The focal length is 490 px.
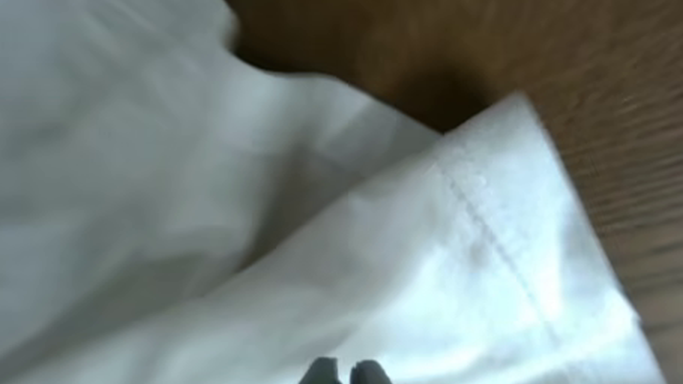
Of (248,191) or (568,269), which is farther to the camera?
(248,191)

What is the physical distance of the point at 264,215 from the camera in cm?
15.2

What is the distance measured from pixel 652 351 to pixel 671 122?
5.8cm

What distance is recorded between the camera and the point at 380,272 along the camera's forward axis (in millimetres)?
137

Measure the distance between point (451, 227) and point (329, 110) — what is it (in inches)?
1.88

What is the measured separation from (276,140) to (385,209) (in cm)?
3.9

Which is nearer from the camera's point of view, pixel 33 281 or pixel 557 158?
pixel 557 158

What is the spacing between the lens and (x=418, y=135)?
0.440ft

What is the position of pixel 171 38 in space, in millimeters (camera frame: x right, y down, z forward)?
(-53, -48, 155)

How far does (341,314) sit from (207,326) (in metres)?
0.047

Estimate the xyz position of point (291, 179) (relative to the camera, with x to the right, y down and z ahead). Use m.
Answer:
(-0.015, -0.004, 0.148)

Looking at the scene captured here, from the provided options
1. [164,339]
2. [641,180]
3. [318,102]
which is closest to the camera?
[641,180]

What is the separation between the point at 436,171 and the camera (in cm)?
12.8

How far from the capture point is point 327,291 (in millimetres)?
144

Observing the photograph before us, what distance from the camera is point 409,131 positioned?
13.5 centimetres

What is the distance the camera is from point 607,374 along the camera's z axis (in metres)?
0.126

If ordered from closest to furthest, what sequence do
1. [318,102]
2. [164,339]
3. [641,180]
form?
[641,180] < [318,102] < [164,339]

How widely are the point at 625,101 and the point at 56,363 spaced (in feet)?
0.687

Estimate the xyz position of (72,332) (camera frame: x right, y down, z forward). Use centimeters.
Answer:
(-10.0, 5.3, 18.0)

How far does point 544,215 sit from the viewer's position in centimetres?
12.3

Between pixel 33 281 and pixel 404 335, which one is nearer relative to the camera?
pixel 404 335

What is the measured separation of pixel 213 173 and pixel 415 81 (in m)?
0.069

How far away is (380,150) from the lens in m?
0.138
